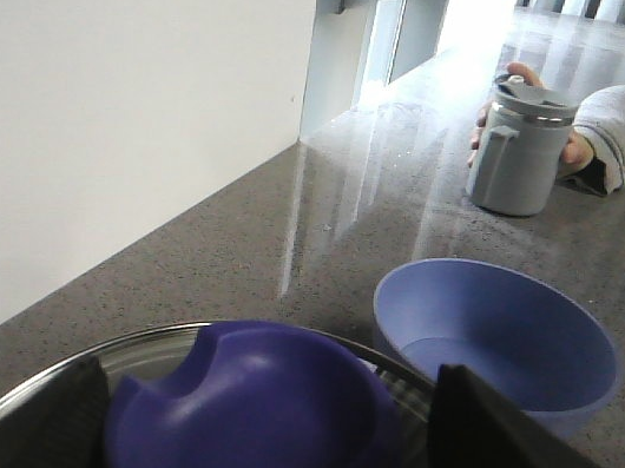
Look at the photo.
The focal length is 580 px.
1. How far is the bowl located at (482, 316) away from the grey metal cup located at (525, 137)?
I'd say 244 mm.
